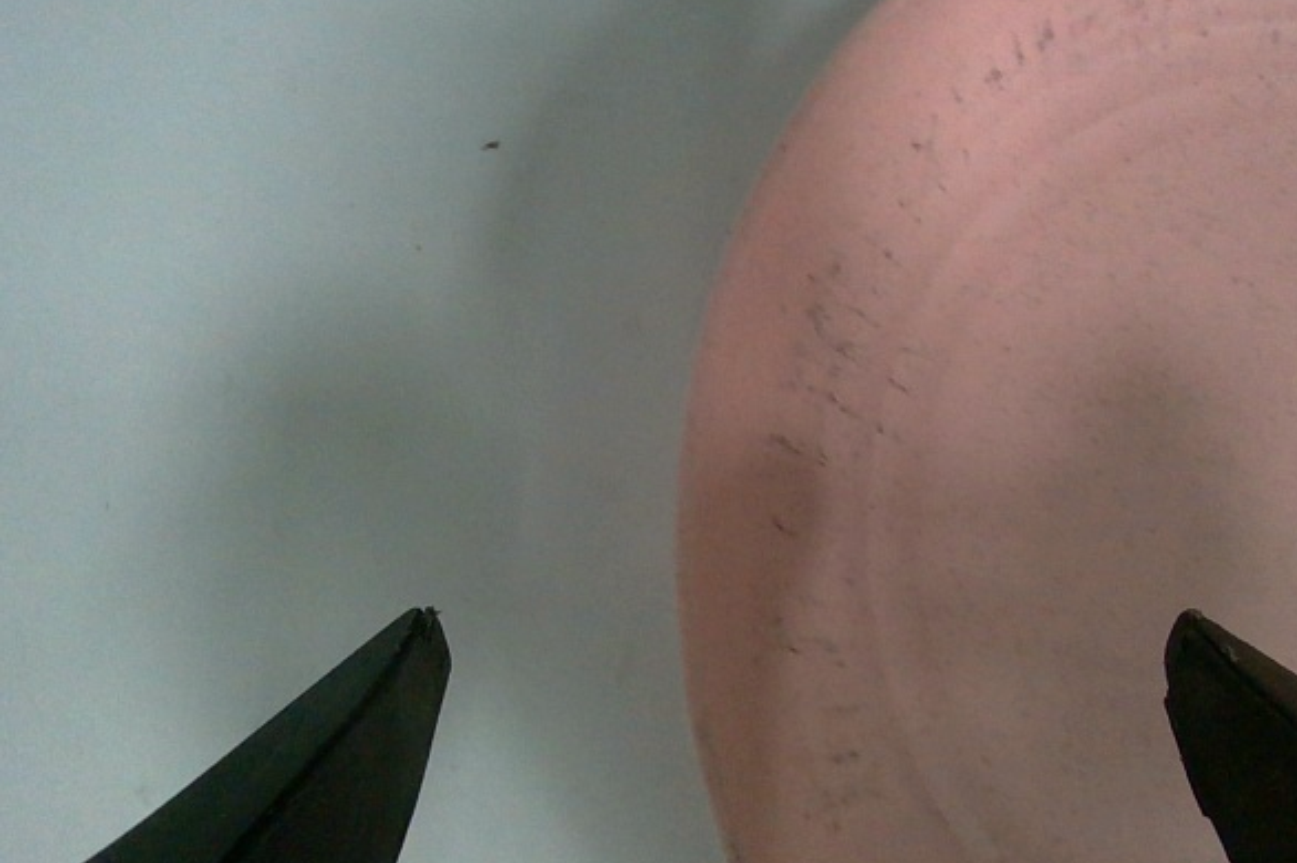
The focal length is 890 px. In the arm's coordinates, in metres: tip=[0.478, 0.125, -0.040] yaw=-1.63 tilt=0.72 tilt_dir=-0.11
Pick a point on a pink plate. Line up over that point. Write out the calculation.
Pink plate: at (1054, 379)
Where the gripper would land: (748, 614)
Error right in the image ≈ 0.055 m
Error up in the image ≈ 0.042 m
Image right, in the arm's axes = (cos(yaw), sin(yaw)) = (cos(-1.63), sin(-1.63)) = (-0.059, -0.998)
Image up, in the arm's axes = (-sin(yaw), cos(yaw)) = (0.998, -0.059)
Move = error right * image right + error up * image up = 0.055 * (-0.059, -0.998) + 0.042 * (0.998, -0.059) = (0.039, -0.057) m
New position = tip + move = (0.478, 0.125) + (0.039, -0.057) = (0.517, 0.068) m
Distance to move = sqrt(0.039^2 + (-0.057)^2) = 0.069 m
Lined up before the move (within 0.02 m)? 0.069 >= 0.02, so no
